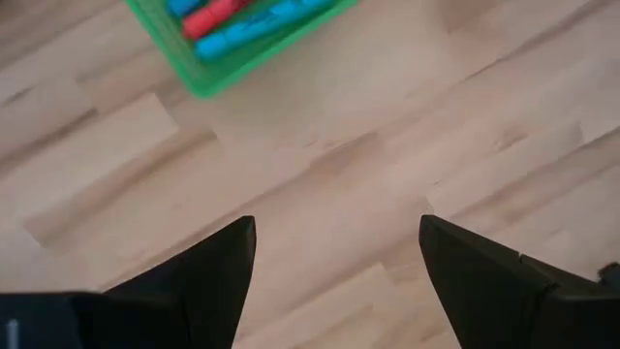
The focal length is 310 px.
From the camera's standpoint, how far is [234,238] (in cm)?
8.4

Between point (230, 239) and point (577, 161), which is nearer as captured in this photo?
point (230, 239)

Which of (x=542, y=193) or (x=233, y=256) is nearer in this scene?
(x=233, y=256)

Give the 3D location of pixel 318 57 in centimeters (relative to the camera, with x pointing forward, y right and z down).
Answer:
(29.3, 0.5, -11.2)

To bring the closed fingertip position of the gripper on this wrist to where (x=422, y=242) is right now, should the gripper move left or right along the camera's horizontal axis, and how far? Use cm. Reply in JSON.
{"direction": "right", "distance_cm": 2.7}

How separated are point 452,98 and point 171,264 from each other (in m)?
0.33

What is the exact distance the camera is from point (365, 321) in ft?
1.27

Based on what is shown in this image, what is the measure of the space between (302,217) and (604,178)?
1.219 feet

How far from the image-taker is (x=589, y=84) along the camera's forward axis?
34.2 centimetres

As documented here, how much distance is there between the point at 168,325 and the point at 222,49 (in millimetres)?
256

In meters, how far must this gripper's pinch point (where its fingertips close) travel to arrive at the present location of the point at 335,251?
0.25

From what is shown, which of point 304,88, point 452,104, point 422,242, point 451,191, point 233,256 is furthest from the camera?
point 451,191

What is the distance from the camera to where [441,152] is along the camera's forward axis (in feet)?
1.11

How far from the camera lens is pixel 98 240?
310 mm

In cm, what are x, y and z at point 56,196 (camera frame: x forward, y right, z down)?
(29.3, -24.2, 1.8)

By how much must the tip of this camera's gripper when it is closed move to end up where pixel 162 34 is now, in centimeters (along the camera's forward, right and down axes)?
(11.9, -12.1, -12.4)

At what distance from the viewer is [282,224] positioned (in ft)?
1.10

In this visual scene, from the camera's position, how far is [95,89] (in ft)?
0.90

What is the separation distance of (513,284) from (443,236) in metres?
0.03

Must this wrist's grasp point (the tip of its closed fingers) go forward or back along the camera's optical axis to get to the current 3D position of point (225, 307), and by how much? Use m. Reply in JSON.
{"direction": "back", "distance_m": 0.031}

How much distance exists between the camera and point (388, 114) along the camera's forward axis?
1.044ft

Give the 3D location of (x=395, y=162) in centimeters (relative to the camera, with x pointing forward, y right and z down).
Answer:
(33.4, 8.8, -1.6)

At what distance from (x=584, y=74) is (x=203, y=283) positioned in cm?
44.0

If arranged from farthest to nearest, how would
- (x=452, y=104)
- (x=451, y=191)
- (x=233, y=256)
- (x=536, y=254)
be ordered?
(x=536, y=254), (x=451, y=191), (x=452, y=104), (x=233, y=256)

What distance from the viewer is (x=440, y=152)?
0.34 metres

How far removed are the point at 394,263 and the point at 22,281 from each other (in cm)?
39.1
